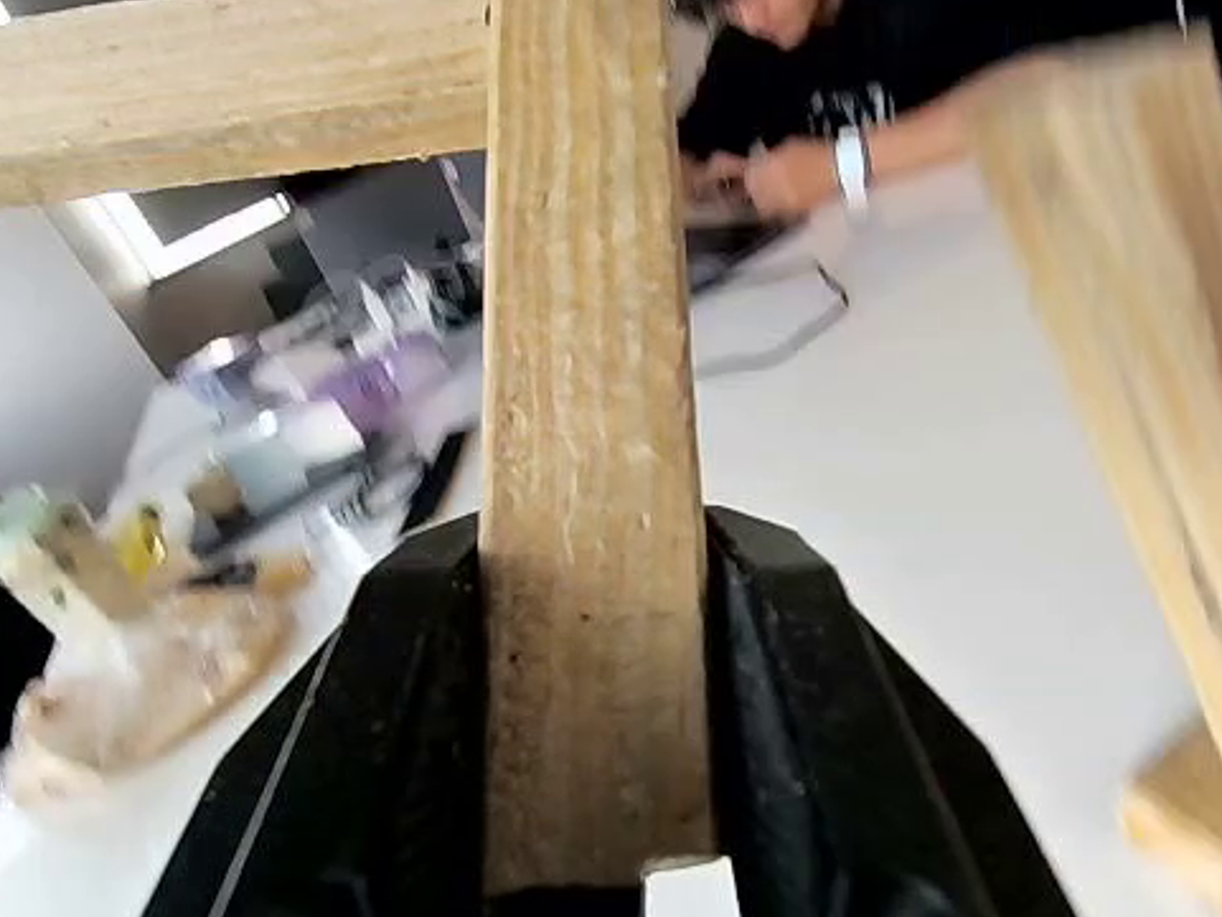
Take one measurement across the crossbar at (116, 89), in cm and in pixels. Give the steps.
Real size: about 2.9 cm
Edges: (105, 4), (130, 188)
Apparent size = sqrt((130 - 105)^2 + (188 - 4)^2) = 186 px
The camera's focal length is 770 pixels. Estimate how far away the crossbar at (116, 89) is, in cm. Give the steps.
Distance from the camera = focal length * real size / apparent size = 770 * 2.9 / 186 = 12.0 cm
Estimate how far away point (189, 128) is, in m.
0.12
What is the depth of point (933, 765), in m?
0.06
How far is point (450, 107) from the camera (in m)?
0.11
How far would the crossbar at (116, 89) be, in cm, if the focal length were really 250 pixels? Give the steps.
Distance from the camera = focal length * real size / apparent size = 250 * 2.9 / 186 = 3.9 cm
